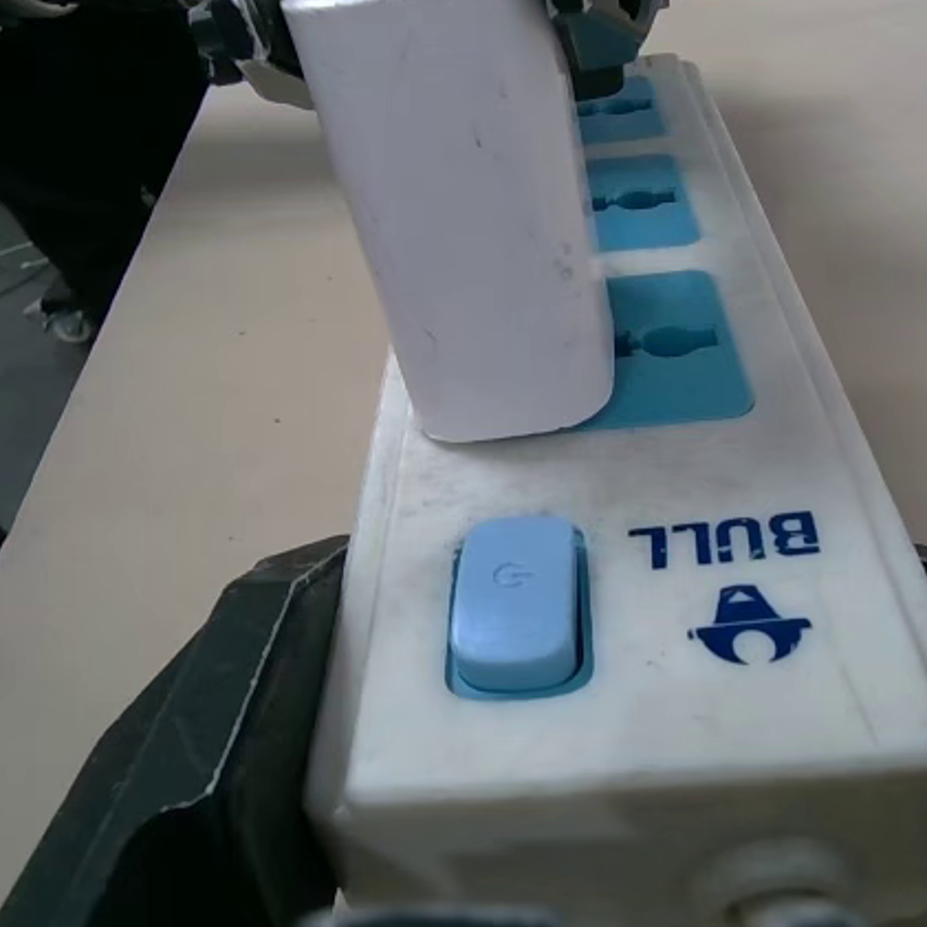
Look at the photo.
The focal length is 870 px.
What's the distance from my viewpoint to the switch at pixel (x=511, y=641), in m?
0.072m
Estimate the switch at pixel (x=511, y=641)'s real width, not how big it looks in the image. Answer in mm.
11mm
